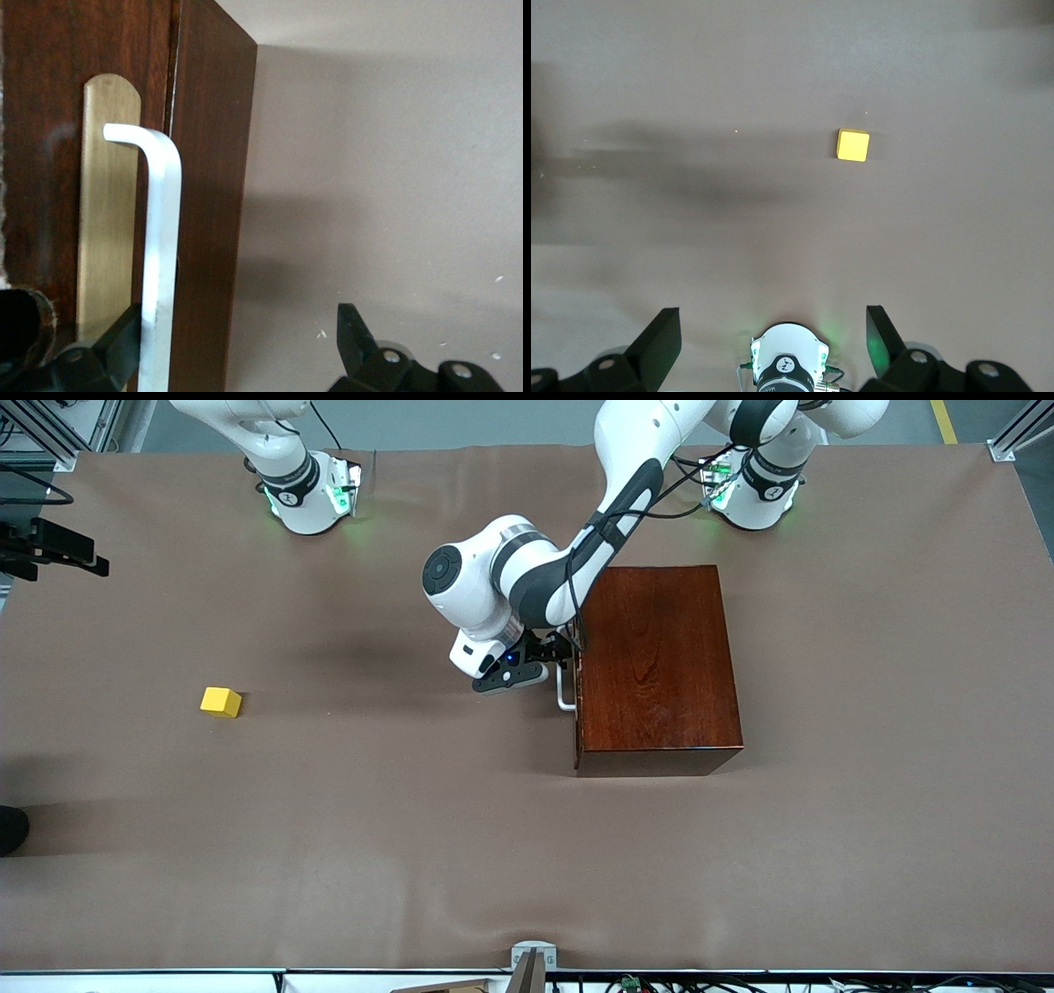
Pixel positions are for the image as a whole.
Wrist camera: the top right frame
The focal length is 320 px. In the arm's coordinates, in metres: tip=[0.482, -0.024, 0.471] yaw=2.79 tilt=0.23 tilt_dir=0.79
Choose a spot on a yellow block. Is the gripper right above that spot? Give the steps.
Yellow block: pixel (852, 145)
Going straight down, the gripper lands at: (808, 150)
Error right in the picture ≈ 0.078 m
Error up in the picture ≈ 0.016 m
Picture right, in the arm's axes = (cos(yaw), sin(yaw)) = (cos(2.79), sin(2.79)) = (-0.939, 0.344)
Picture up, in the arm's axes = (-sin(yaw), cos(yaw)) = (-0.344, -0.939)
Move = error right × picture right + error up × picture up = 0.078 × (-0.939, 0.344) + 0.016 × (-0.344, -0.939) = (-0.079, 0.012) m
New position = tip + move = (0.482, -0.024) + (-0.079, 0.012) = (0.403, -0.012) m
Length of the move = √((-0.079)² + 0.012²) = 0.080 m
Lined up (within 0.02 m)? 0.080 ≥ 0.02, so no
